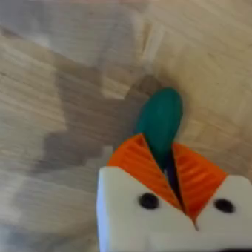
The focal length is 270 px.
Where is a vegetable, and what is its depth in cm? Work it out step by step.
Location: (160, 124)
Endpoints: (135, 124), (177, 131)
Apparent span = √((177 − 135)² + (131 − 124)²) = 43 px
Actual span ≈ 3.1 cm
Distance from the camera = focal length × actual span ÷ apparent span = 270 × 3.1 ÷ 43 = 19.5 cm
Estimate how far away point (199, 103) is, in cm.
22.5
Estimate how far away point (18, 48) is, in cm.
17.2
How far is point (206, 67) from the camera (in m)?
0.214
